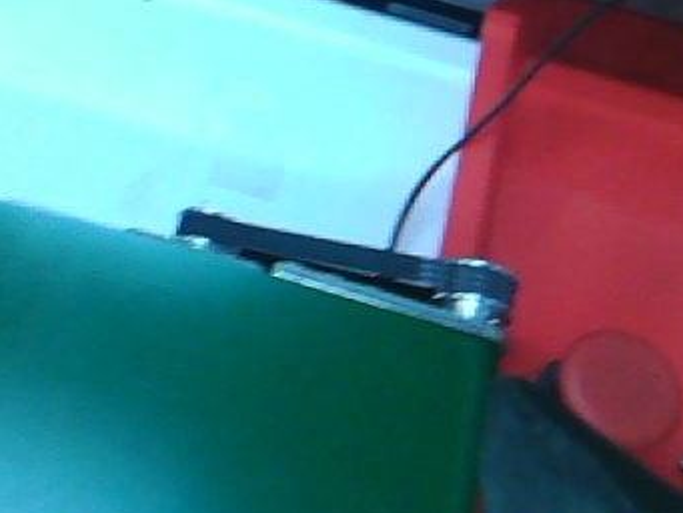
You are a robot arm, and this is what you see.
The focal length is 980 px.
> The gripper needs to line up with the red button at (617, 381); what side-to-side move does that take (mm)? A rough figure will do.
right 121 millimetres
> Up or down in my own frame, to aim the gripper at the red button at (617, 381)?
down
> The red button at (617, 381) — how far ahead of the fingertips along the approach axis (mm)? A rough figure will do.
172 millimetres
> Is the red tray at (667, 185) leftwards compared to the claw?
no
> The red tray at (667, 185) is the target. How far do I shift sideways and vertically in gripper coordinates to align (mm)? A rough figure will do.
right 188 millimetres; down 73 millimetres
